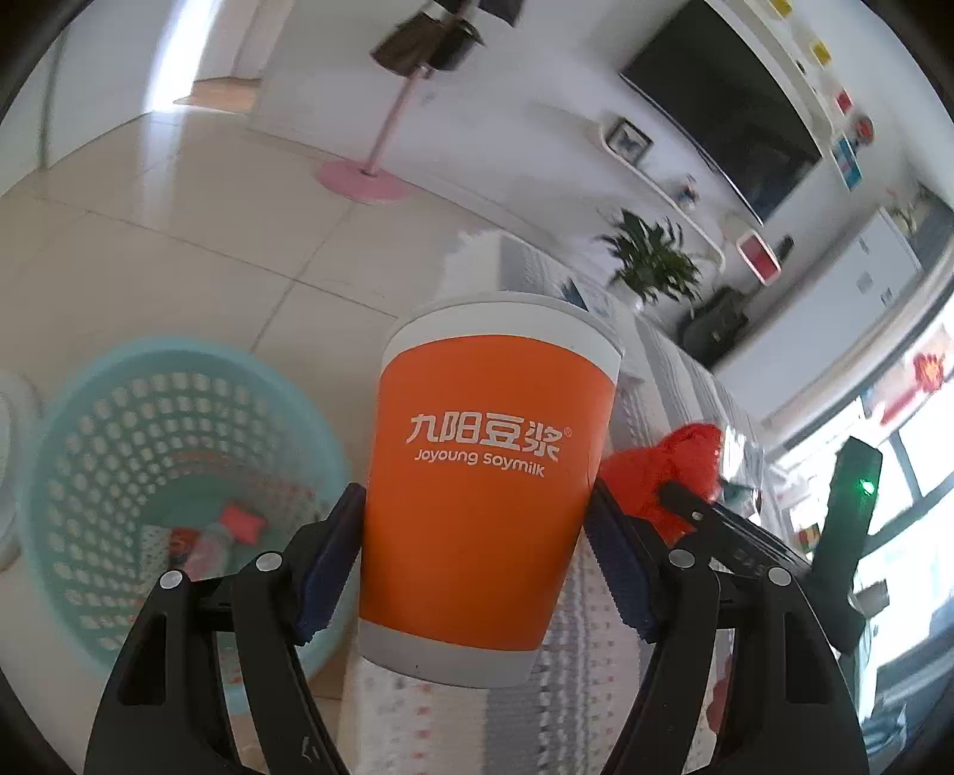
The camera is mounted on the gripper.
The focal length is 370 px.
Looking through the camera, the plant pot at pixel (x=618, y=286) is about 151cm away.
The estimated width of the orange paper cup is 6cm.
